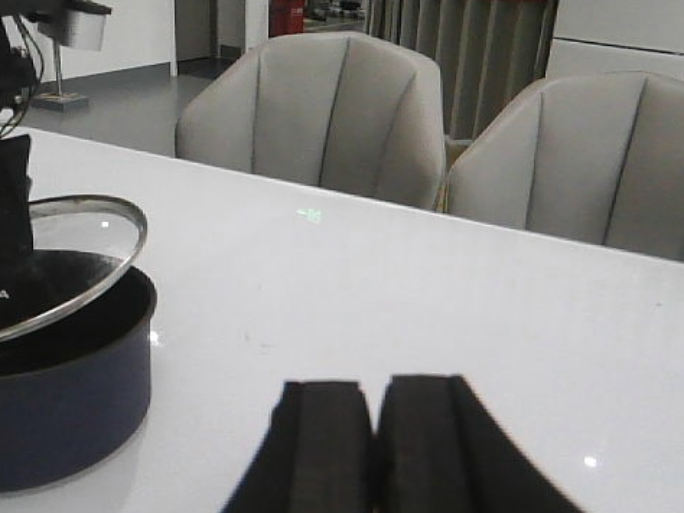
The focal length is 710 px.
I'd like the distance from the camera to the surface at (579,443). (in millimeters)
512
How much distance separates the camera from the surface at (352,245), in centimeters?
81.0
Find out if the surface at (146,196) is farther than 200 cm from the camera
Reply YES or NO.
NO
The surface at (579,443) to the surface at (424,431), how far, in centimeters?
45.3
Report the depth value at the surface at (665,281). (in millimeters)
778
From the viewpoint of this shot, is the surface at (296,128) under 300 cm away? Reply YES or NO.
YES
